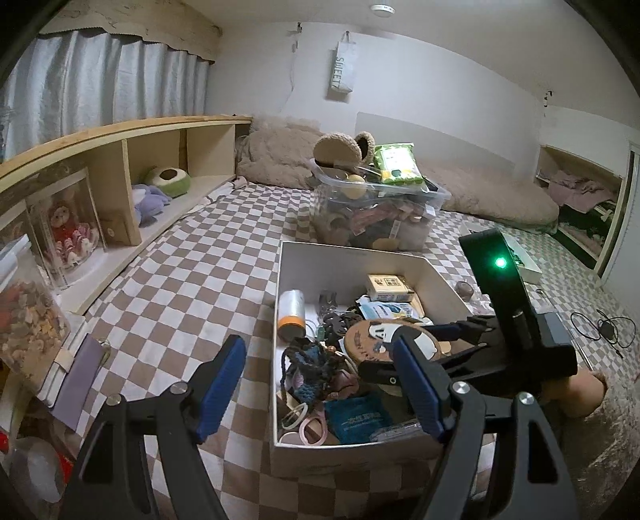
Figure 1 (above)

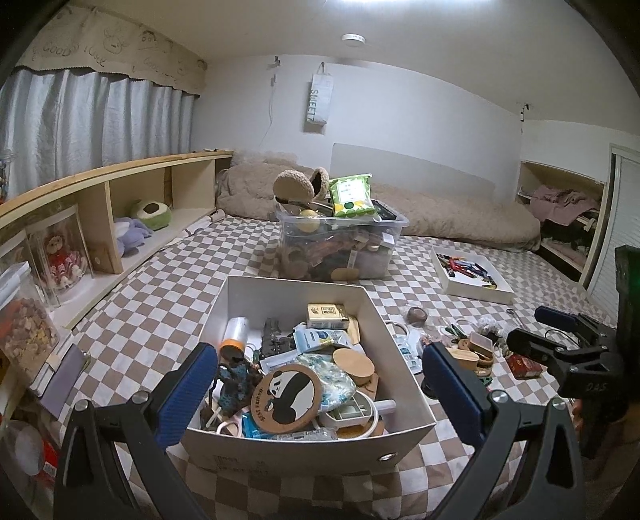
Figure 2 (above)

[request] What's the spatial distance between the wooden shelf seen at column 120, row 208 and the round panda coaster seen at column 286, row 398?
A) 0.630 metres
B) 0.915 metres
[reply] B)
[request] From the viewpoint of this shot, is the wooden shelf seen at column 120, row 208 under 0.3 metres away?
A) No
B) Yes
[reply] A)
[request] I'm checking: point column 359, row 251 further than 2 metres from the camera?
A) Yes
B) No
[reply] B)
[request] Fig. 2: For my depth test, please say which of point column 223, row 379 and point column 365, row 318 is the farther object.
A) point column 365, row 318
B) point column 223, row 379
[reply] A)
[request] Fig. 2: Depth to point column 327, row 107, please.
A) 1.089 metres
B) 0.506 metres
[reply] A)
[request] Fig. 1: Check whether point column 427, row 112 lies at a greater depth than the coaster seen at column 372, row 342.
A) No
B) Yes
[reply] B)
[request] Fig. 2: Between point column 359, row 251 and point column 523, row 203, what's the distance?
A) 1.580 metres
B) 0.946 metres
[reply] A)
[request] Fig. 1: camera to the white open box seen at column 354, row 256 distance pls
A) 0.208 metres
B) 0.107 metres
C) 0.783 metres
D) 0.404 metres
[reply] D)
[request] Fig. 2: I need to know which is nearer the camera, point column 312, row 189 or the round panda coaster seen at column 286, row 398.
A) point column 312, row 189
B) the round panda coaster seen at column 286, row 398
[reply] B)
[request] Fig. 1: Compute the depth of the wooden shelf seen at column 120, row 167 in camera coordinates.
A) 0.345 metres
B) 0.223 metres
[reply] A)
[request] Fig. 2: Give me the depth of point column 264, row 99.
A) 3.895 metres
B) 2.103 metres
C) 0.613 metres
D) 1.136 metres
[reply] D)
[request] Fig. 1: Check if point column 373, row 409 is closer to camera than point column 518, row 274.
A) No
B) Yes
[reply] A)
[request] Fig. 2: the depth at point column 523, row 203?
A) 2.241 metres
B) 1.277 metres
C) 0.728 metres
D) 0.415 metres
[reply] B)
